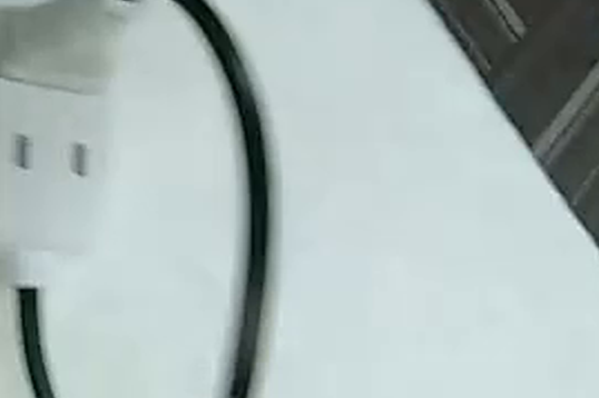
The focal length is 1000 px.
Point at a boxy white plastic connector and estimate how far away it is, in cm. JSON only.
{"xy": [36, 61], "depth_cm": 20.5}
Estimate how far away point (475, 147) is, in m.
0.297
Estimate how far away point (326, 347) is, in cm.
26.2
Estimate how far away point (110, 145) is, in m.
0.231
